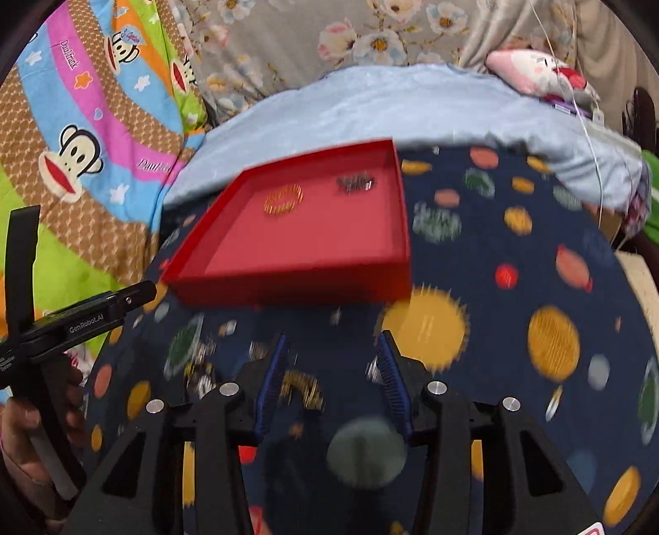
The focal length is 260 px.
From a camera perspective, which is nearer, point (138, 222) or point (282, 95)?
point (138, 222)

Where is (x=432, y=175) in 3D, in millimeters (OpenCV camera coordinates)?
(137, -124, 310)

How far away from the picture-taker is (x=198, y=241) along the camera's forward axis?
0.947 ft

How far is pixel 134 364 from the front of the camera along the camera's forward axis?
22.6 centimetres

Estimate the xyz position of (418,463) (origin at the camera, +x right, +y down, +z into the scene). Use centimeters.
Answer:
(5.3, 11.7, 11.5)

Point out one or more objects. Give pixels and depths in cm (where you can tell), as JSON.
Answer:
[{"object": "gold bangle", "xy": [283, 198]}, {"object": "planet cloth", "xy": [518, 288], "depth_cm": 17.1}, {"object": "red tray", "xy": [289, 283], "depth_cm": 19.5}]

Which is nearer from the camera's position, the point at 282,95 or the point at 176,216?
the point at 176,216

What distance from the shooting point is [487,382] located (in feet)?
0.442

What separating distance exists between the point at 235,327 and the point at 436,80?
99.9cm

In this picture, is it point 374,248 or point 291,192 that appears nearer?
point 374,248

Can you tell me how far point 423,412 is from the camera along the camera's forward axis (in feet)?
0.217

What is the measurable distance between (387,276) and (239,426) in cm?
13.7

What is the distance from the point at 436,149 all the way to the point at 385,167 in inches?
3.70

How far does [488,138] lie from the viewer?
0.319 metres

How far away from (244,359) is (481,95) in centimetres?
83.1

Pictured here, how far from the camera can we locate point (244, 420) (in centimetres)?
6.3

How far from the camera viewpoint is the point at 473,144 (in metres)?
0.331

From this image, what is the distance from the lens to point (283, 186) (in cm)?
39.4
